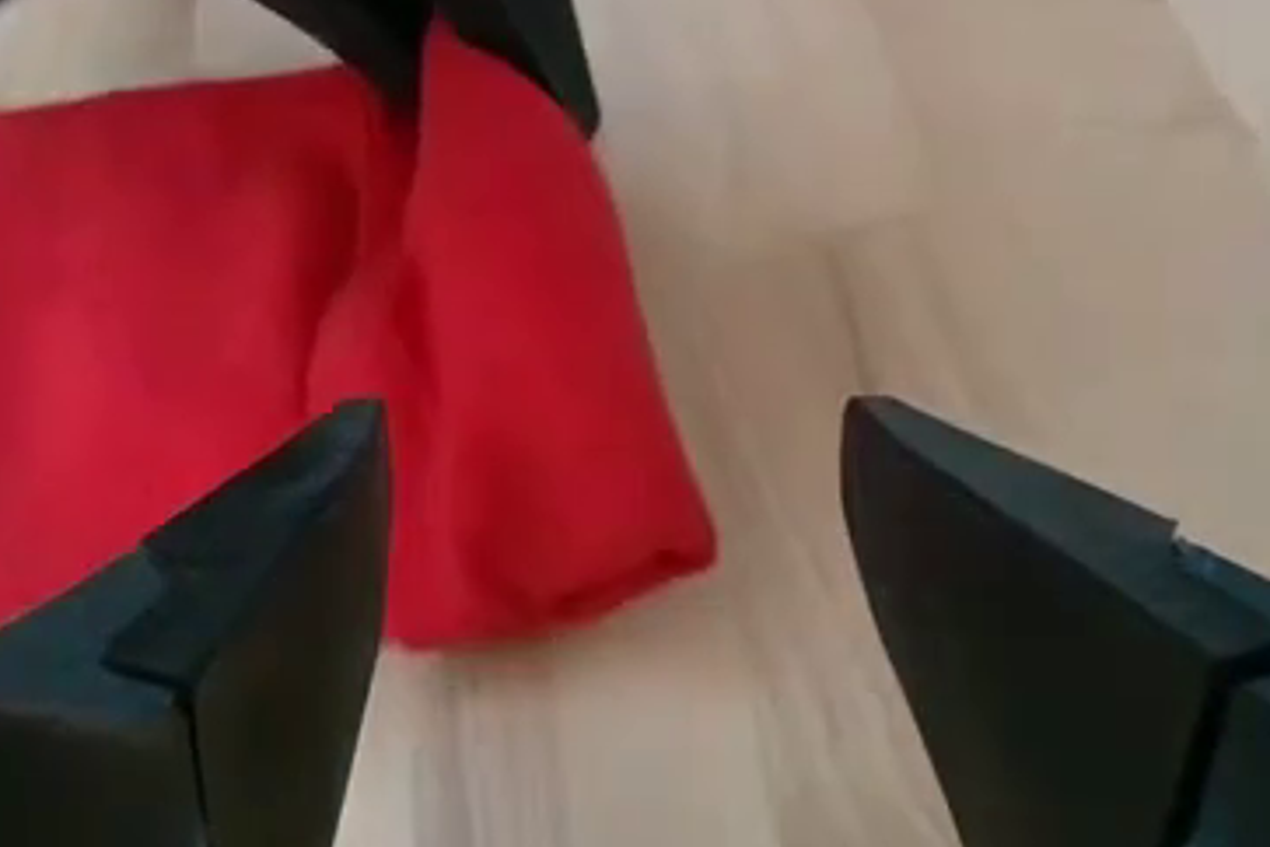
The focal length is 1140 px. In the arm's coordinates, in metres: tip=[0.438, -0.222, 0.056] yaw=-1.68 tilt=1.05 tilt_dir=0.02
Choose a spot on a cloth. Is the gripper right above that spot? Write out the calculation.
Cloth: pixel (239, 253)
Where the gripper would land: (678, 693)
Gap right in the picture ≈ -0.076 m
Gap up in the picture ≈ 0.086 m
Picture right, in the arm's axes = (cos(yaw), sin(yaw)) = (cos(-1.68), sin(-1.68)) = (-0.109, -0.994)
Picture up, in the arm's axes = (-sin(yaw), cos(yaw)) = (0.994, -0.109)
Move = gap right × picture right + gap up × picture up = -0.076 × (-0.109, -0.994) + 0.086 × (0.994, -0.109) = (0.094, 0.066) m
New position = tip + move = (0.438, -0.222) + (0.094, 0.066) = (0.532, -0.156) m
Distance to move = √(0.094² + 0.066²) = 0.115 m
Lined up (within 0.02 m)? 0.115 ≥ 0.02, so no
